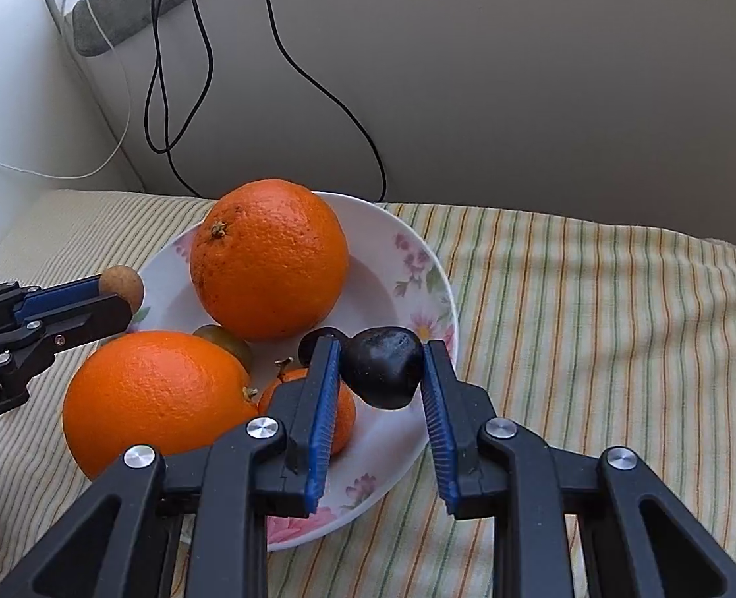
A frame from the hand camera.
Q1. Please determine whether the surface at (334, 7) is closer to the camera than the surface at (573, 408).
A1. no

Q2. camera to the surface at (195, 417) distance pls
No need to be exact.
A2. 112 millimetres

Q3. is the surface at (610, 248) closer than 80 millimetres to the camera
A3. no

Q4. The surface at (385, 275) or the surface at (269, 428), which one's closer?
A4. the surface at (269, 428)

